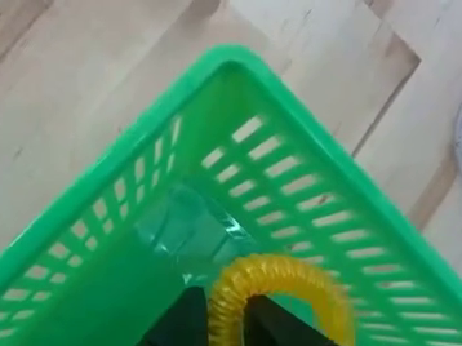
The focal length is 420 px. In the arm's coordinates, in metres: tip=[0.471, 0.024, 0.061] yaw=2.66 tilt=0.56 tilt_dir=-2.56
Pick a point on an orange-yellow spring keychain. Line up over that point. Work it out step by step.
Orange-yellow spring keychain: at (267, 274)
Spot straight below the gripper: (230, 308)
Gap right in the image ≈ 0.008 m
Gap up in the image ≈ 0.009 m
Image right, in the arm's axes = (cos(yaw), sin(yaw)) = (cos(2.66), sin(2.66)) = (-0.886, 0.463)
Image up, in the arm's axes = (-sin(yaw), cos(yaw)) = (-0.463, -0.886)
Move = gap right × image right + gap up × image up = 0.008 × (-0.886, 0.463) + 0.009 × (-0.463, -0.886) = (-0.011, -0.004) m
New position = tip + move = (0.471, 0.024) + (-0.011, -0.004) = (0.460, 0.020) m
Distance to move = √((-0.011)² + (-0.004)²) = 0.012 m
Lined up before moving (within 0.02 m)? 0.012 < 0.02, so yes
